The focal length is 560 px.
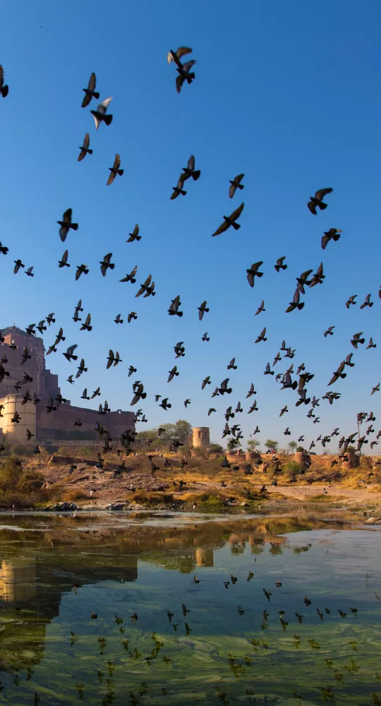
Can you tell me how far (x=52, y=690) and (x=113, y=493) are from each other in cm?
3672

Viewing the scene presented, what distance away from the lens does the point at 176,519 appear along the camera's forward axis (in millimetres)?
31234

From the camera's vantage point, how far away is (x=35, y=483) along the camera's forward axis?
40969 mm

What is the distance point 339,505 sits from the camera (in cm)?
3838

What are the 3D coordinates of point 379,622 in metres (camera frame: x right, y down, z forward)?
(3.72, 5.30, 10.94)

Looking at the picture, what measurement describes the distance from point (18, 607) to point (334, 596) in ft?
23.5

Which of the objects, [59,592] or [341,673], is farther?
[59,592]

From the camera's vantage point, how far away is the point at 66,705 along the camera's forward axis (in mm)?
7203

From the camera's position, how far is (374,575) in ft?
50.2

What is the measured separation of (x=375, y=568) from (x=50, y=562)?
9.77m

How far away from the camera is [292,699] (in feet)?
24.6

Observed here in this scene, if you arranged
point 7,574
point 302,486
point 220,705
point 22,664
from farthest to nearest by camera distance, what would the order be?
point 302,486 → point 7,574 → point 22,664 → point 220,705

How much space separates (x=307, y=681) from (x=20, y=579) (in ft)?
30.1

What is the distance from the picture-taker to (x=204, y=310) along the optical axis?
16.0 metres

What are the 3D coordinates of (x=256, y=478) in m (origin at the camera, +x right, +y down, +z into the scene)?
(6.71, 12.73, 56.47)

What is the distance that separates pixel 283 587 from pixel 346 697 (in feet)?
21.1

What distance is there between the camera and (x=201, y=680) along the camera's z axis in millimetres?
8164

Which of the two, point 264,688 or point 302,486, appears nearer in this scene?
point 264,688

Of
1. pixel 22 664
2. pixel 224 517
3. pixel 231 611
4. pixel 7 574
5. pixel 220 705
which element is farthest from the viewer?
pixel 224 517

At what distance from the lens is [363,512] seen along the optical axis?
110 ft

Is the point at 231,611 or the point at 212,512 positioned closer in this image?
the point at 231,611

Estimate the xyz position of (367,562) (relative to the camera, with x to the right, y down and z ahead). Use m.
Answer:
(5.42, 6.42, 17.03)

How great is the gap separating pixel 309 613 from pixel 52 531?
53.4 feet
